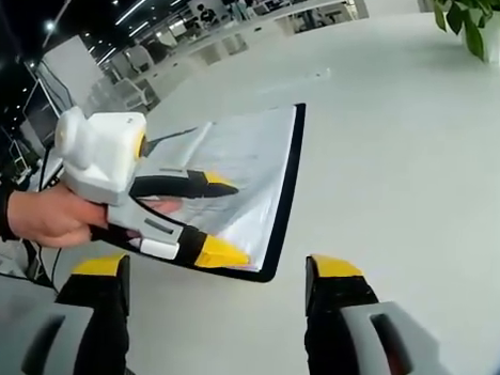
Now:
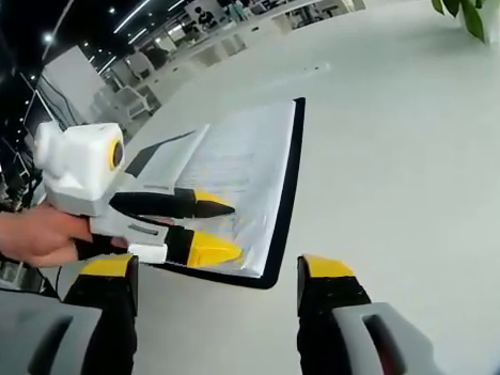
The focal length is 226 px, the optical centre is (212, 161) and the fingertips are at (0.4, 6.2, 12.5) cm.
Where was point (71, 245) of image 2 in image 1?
[85, 229]
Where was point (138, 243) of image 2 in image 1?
[152, 239]
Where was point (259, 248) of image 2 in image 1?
[258, 243]
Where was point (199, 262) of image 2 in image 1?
[206, 263]
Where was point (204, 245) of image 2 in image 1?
[214, 250]
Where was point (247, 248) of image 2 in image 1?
[246, 243]
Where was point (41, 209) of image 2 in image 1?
[56, 193]
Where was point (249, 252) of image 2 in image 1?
[248, 247]
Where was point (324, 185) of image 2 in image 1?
[321, 187]
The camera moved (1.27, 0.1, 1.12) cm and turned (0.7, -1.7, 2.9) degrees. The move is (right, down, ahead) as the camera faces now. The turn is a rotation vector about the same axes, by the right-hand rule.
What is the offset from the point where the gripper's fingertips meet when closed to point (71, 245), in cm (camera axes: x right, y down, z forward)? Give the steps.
In image 1: (85, 229)
Lens distortion: too large to triangulate
Depth by eye ≈ 18.1 cm
Right of the camera ≈ -14.1 cm
Down from the camera ≈ 8.3 cm
From the fingertips = (right, down, depth) - fingertips = (-14.1, 8.3, 18.1) - (0.4, 6.2, 12.5) = (-14.5, 2.1, 5.6) cm
Between the fingers? no
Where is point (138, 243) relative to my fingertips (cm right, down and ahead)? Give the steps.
In image 1: (152, 239)
Lens distortion: too large to triangulate
Depth by eye ≈ 16.9 cm
Right of the camera ≈ -6.1 cm
Down from the camera ≈ 6.6 cm
From the fingertips = (right, down, depth) - fingertips = (-6.1, 6.6, 16.9) - (0.4, 6.2, 12.5) = (-6.5, 0.4, 4.4) cm
Between the fingers? no
